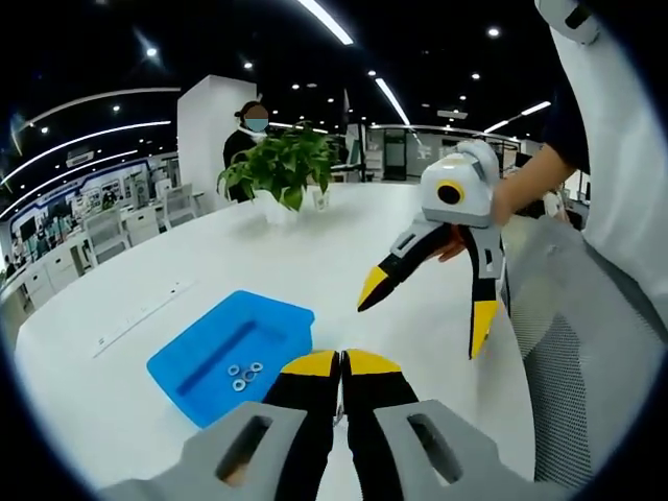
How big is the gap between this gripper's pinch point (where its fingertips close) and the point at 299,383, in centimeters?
4.7

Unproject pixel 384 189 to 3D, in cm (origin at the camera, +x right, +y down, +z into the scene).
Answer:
(30.2, -40.7, 139.5)

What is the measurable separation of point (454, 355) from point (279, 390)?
0.745ft

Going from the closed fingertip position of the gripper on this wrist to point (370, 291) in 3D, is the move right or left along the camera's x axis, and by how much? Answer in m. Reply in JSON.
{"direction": "right", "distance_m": 0.028}

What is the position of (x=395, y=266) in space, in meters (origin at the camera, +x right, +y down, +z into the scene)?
(0.058, 0.016, 0.223)

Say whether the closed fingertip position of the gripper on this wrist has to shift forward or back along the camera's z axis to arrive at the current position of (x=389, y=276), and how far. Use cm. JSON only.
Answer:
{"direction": "forward", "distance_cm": 10.6}

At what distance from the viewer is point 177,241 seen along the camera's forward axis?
24.97 inches

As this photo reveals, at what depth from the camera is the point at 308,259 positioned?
47.3 cm

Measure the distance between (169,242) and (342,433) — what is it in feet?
2.667

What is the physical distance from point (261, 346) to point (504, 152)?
6490mm

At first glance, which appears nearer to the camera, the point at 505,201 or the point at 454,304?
the point at 505,201

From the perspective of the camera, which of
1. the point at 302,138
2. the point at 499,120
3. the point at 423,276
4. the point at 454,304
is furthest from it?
the point at 499,120

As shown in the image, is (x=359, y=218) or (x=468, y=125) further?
(x=468, y=125)

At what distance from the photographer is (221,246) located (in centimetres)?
56.6

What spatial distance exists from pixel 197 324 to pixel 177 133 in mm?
3905

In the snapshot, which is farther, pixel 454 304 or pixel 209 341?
pixel 454 304

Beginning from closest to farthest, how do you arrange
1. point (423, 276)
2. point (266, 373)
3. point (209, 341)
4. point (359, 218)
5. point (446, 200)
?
1. point (266, 373)
2. point (446, 200)
3. point (209, 341)
4. point (423, 276)
5. point (359, 218)

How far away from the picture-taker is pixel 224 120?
2.436 m

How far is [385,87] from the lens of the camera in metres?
3.404

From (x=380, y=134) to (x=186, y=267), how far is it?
5468 mm

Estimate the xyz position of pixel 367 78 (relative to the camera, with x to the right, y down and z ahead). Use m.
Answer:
(0.553, -3.269, 3.218)

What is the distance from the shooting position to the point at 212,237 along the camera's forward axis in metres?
0.647

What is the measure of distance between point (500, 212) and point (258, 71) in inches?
159.62

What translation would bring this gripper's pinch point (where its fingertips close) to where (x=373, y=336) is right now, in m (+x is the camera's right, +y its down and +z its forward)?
(0.039, 0.048, 0.144)

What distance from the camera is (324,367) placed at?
0.090m

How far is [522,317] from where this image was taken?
253 mm

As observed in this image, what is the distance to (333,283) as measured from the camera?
1.245 feet
